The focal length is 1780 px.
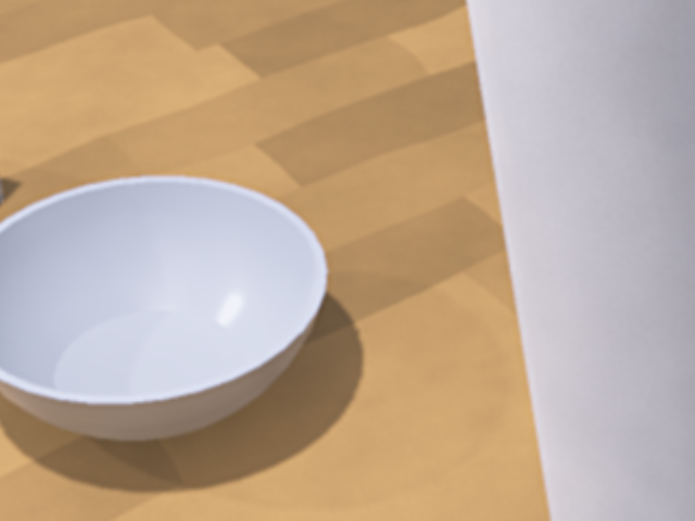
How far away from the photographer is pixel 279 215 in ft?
1.995

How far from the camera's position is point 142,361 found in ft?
1.986

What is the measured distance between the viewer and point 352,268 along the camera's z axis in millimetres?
650

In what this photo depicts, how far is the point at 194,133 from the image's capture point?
2.390ft

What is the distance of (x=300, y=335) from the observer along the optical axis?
556 millimetres

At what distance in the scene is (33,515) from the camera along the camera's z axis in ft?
1.814

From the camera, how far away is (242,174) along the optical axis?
0.703m

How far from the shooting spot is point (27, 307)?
609mm

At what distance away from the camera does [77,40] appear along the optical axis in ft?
2.605
